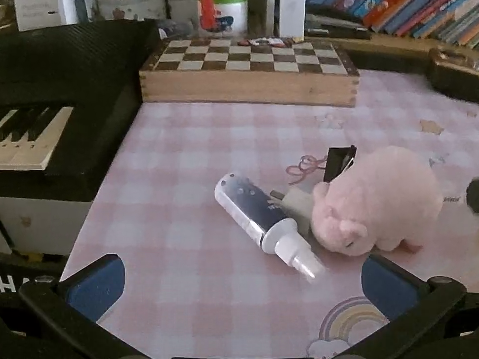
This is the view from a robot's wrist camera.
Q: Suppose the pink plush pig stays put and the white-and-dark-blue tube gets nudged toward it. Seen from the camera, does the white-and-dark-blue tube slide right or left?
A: right
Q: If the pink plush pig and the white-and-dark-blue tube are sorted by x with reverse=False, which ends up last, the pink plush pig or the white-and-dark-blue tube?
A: the pink plush pig
